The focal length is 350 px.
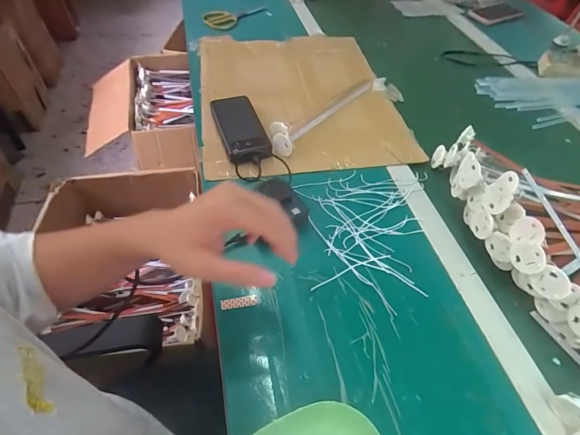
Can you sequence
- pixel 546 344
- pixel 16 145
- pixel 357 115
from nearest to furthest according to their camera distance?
pixel 546 344
pixel 357 115
pixel 16 145

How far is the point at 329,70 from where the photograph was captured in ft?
2.546

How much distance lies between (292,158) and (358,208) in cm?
14.2

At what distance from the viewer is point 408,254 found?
0.474 m

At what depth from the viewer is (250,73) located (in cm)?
75.1

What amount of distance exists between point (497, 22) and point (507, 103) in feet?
1.477

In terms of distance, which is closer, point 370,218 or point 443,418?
point 443,418

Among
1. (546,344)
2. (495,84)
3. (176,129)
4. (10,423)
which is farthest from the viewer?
(176,129)

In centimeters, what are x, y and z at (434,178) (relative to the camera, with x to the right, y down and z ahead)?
(24.4, -6.7, 59.1)

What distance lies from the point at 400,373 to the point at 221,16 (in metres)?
0.983

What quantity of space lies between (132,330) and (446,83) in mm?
820

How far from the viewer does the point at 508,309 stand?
1.480 feet

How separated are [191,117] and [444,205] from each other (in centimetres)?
118.6

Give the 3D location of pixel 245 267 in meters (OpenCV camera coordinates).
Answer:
(-0.036, 0.040, 0.280)

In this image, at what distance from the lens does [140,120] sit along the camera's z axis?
4.580ft

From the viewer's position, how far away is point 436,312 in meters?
0.426

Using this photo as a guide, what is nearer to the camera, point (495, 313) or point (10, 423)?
point (10, 423)

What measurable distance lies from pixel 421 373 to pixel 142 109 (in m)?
1.465

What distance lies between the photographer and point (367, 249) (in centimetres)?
47.8

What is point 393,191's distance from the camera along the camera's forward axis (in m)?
0.549

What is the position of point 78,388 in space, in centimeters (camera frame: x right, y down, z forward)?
(-18.4, 14.8, 30.1)

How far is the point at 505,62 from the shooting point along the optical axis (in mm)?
888

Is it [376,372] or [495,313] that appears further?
[495,313]
